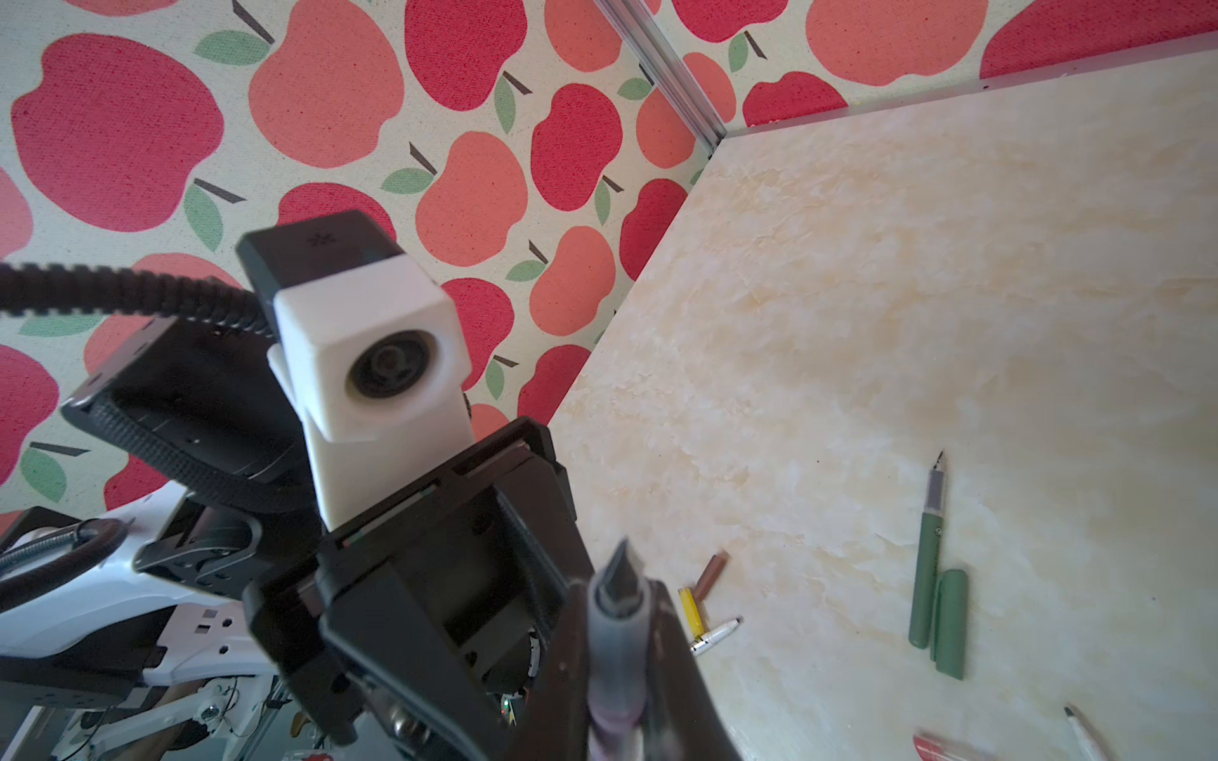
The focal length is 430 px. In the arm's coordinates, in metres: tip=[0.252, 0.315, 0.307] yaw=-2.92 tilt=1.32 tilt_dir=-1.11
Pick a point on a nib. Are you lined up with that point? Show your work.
Nib: at (619, 593)
Going straight down, the gripper lands at: (950, 714)
Error right in the image ≈ 0.023 m (as if seen from straight overhead; perspective puts the point's pixel left of the landing spot)
Error up in the image ≈ -0.007 m (as if seen from straight overhead; perspective puts the point's pixel above the landing spot)
Image right, in the arm's axes = (cos(yaw), sin(yaw)) = (cos(-2.92), sin(-2.92)) = (-0.976, -0.220)
Image up, in the arm's axes = (-sin(yaw), cos(yaw)) = (0.220, -0.976)
Move = error right * image right + error up * image up = 0.023 * (-0.976, -0.220) + (-0.007) * (0.220, -0.976) = (-0.024, 0.002) m
New position = tip + move = (0.252, 0.315) + (-0.024, 0.002) = (0.228, 0.317) m
Length of the move = sqrt((-0.024)^2 + 0.002^2) = 0.024 m
Lined up (within 0.02 m)? 0.024 >= 0.02, so no
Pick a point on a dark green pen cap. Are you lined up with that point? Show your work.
Dark green pen cap: at (953, 579)
Going straight down, the gripper lands at: (950, 714)
Error right in the image ≈ 0.035 m
Error up in the image ≈ 0.060 m
Image right, in the arm's axes = (cos(yaw), sin(yaw)) = (cos(-2.92), sin(-2.92)) = (-0.976, -0.220)
Image up, in the arm's axes = (-sin(yaw), cos(yaw)) = (0.220, -0.976)
Move = error right * image right + error up * image up = 0.035 * (-0.976, -0.220) + 0.060 * (0.220, -0.976) = (-0.021, -0.066) m
New position = tip + move = (0.252, 0.315) + (-0.021, -0.066) = (0.231, 0.249) m
Length of the move = sqrt((-0.021)^2 + (-0.066)^2) = 0.069 m
Lined up (within 0.02 m)? 0.069 >= 0.02, so no
